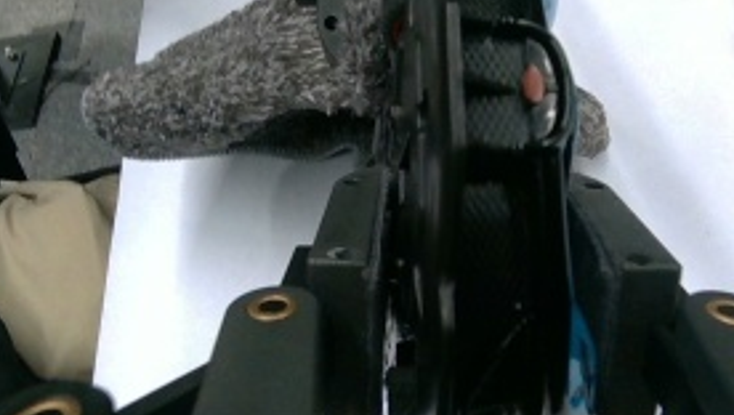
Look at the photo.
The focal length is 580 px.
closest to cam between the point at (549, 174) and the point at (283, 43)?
The point at (549, 174)
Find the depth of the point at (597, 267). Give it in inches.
2.9 inches
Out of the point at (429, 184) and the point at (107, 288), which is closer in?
The point at (429, 184)
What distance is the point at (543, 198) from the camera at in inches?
3.1 inches
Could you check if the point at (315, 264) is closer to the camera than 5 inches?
Yes
